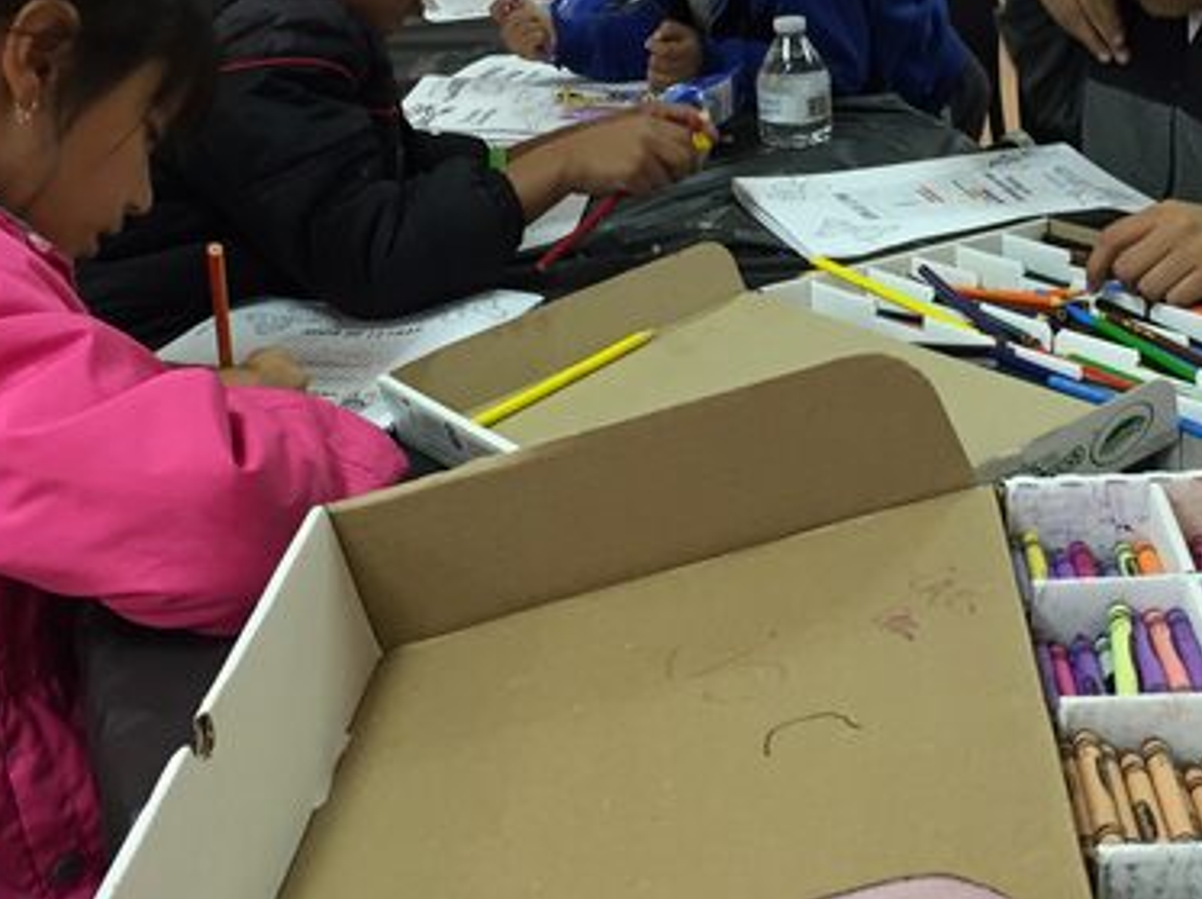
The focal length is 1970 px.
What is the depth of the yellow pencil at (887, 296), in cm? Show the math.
Edges: (812, 261), (983, 335)
Actual span across the line of sight ≈ 12.8 cm
Span in the image = √((983 - 812)² + (335 - 261)²) = 186 px
Depth = focal length × actual span / span in the image = 1970 × 12.8 / 186 = 135.6 cm
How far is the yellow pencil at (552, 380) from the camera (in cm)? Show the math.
Edges: (476, 425), (651, 332)
Actual span across the line of sight ≈ 12.3 cm
Span in the image = √((651 - 476)² + (425 - 332)²) = 198 px
Depth = focal length × actual span / span in the image = 1970 × 12.3 / 198 = 122.4 cm
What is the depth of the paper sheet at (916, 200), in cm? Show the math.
Edges: (759, 223), (1118, 179)
Actual span across the line of sight ≈ 30.7 cm
Span in the image = √((1118 - 759)² + (223 - 179)²) = 362 px
Depth = focal length × actual span / span in the image = 1970 × 30.7 / 362 = 167.1 cm
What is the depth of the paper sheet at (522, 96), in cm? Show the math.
Edges: (403, 107), (643, 89)
Actual span across the line of sight ≈ 29.3 cm
Span in the image = √((643 - 403)² + (107 - 89)²) = 241 px
Depth = focal length × actual span / span in the image = 1970 × 29.3 / 241 = 239.5 cm
